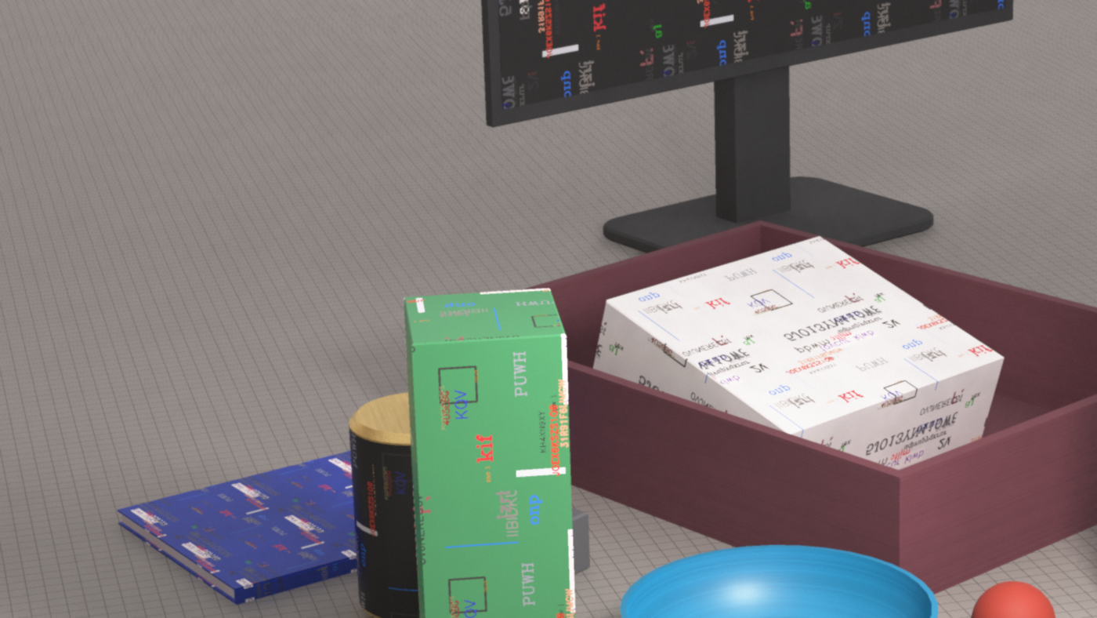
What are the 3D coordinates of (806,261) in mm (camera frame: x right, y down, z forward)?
(161, -30, 1765)

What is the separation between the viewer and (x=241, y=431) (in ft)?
5.923

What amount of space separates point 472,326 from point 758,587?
24.1 centimetres

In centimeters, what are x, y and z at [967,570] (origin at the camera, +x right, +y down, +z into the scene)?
(22.8, 14.2, 153.8)

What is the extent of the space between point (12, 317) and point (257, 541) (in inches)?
20.46

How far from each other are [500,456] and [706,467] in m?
0.286

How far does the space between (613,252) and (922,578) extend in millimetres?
689

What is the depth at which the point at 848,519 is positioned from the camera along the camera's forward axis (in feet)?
4.987

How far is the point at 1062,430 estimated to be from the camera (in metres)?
1.569

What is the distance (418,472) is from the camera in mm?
1334

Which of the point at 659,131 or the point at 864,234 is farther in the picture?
the point at 659,131

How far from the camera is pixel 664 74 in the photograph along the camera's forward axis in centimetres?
210.0

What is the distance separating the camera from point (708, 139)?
2.484m

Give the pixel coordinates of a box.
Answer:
(808, 354)

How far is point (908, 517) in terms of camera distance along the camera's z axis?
149.5cm

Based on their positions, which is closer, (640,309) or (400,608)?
(400,608)

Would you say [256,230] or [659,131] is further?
[659,131]

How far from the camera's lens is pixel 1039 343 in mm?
1779
